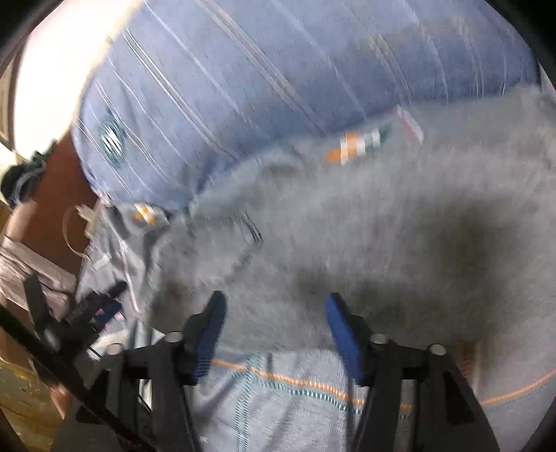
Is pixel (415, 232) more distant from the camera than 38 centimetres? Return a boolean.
False
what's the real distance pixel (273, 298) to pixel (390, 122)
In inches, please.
Around 10.7 inches.
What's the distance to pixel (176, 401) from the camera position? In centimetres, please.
Around 4.5 centimetres.
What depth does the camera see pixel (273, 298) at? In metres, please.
Around 0.201 metres.
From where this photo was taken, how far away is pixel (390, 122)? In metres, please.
Around 0.230 metres.
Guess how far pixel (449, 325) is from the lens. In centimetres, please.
Around 10.8 centimetres.
